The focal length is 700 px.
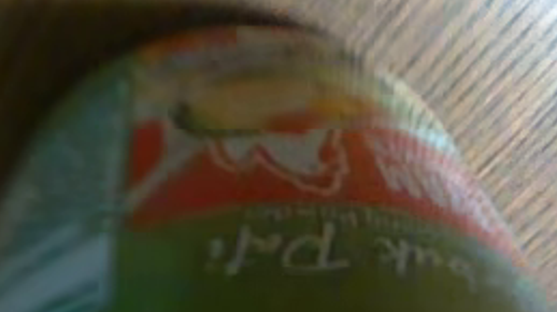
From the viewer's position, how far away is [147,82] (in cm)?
8.3

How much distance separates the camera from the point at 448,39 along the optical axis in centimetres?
10.0

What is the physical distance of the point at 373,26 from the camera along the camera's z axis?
0.10 m

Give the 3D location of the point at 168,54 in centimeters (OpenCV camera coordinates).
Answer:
(-1.4, -1.3, 8.8)

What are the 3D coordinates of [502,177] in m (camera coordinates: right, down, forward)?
(0.036, 0.003, 0.115)

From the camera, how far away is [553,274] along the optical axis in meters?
0.13

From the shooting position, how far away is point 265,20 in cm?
9.4

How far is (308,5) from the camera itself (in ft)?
0.31

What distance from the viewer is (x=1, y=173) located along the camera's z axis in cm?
10.3

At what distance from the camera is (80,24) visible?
0.299 ft

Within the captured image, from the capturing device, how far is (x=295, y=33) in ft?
0.31
